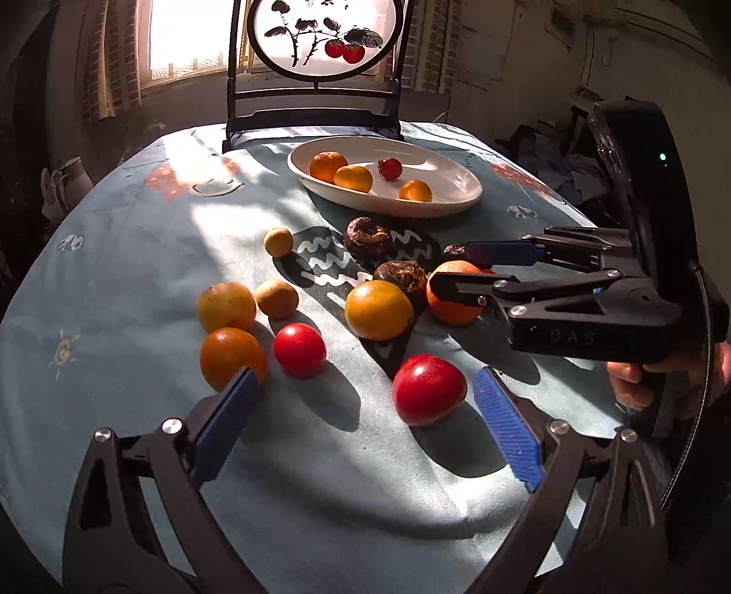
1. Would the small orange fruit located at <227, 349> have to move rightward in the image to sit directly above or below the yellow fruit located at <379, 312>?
yes
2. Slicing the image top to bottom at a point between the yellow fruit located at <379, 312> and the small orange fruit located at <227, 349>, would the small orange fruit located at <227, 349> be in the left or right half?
left
